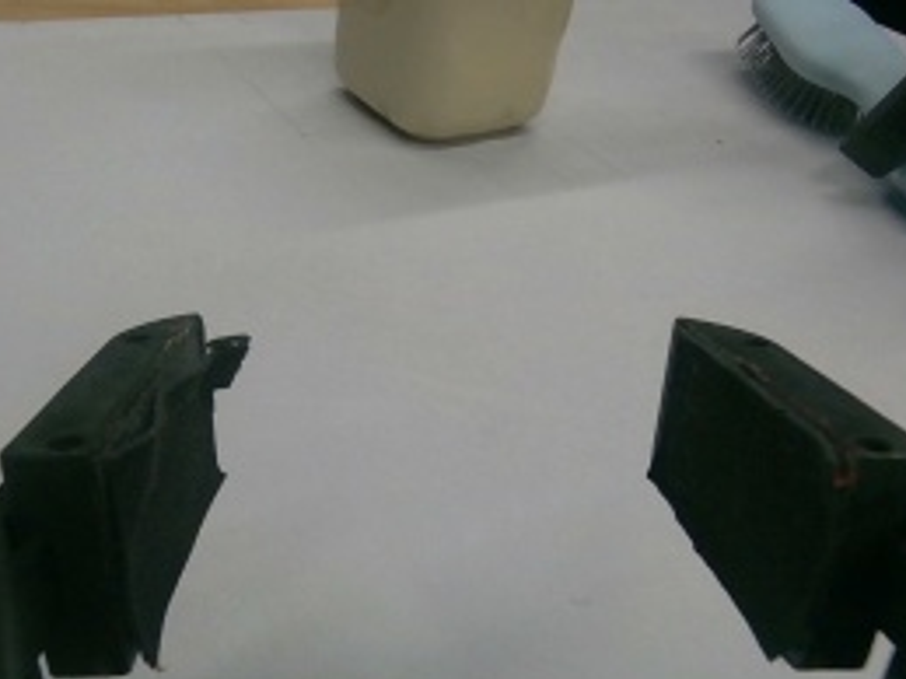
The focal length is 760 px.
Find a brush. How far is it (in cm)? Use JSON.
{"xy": [834, 43], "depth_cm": 39.8}
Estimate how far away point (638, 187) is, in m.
0.329
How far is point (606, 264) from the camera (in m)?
0.278
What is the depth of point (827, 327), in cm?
26.8
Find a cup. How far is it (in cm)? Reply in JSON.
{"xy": [453, 57], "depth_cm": 30.0}
